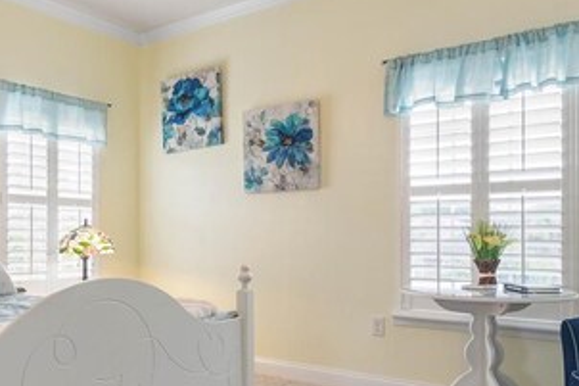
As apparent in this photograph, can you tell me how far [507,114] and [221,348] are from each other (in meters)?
2.06

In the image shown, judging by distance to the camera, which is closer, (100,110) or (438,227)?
(438,227)

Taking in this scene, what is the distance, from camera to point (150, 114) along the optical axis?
4.54 meters

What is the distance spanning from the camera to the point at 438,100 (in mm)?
3371

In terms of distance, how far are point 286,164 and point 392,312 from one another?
3.86 feet

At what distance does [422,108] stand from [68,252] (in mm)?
2470

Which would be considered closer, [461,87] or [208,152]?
[461,87]

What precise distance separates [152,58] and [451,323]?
10.0ft

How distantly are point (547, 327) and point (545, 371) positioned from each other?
235mm

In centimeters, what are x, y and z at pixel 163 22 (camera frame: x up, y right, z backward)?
(134, -101, -441)

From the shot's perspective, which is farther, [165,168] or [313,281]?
[165,168]

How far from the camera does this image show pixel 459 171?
3370 millimetres

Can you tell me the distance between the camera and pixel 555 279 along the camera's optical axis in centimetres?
307

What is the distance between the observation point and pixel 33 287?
3585mm

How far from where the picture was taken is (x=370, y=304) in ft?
11.5

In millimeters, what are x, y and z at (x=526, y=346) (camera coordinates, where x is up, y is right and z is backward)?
(-820, 1217, -3097)

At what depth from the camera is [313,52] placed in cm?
386

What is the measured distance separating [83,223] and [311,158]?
5.80 feet

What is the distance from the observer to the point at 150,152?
4511 millimetres

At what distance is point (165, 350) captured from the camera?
74.9 inches

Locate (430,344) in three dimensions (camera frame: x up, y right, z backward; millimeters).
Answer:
(-890, 795, -3330)
